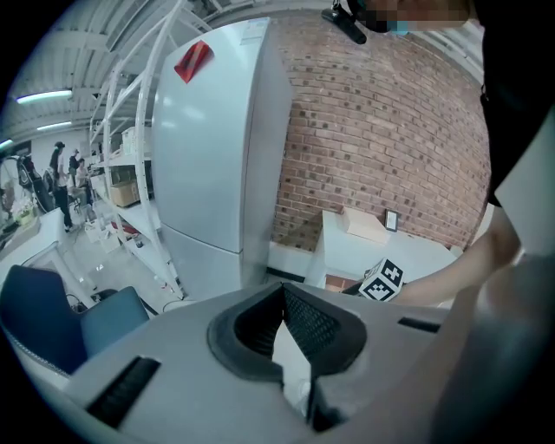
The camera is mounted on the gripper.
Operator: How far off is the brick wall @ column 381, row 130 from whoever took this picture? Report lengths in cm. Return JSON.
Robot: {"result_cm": 62.5}
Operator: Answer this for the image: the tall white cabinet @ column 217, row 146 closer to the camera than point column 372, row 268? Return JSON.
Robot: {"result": false}
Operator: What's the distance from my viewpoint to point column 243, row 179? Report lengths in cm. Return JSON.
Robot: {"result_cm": 38.6}
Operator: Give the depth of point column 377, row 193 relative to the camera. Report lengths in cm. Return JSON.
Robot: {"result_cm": 78.9}
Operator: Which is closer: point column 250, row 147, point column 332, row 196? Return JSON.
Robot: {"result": "point column 250, row 147"}
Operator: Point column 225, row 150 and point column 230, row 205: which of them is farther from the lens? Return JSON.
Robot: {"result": "point column 230, row 205"}
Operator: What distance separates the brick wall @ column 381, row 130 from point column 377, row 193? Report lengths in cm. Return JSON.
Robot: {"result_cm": 43.5}
